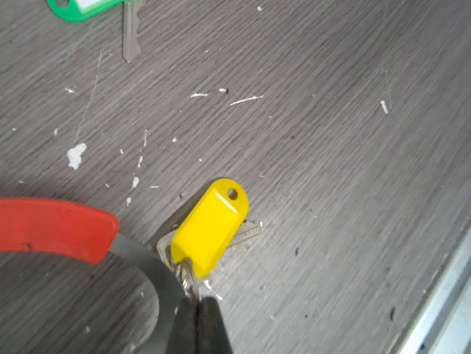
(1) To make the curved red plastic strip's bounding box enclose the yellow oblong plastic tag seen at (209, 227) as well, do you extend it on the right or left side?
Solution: right
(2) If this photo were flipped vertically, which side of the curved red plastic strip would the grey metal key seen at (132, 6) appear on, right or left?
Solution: right
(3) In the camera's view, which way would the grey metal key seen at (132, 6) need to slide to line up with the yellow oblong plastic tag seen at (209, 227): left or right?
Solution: right
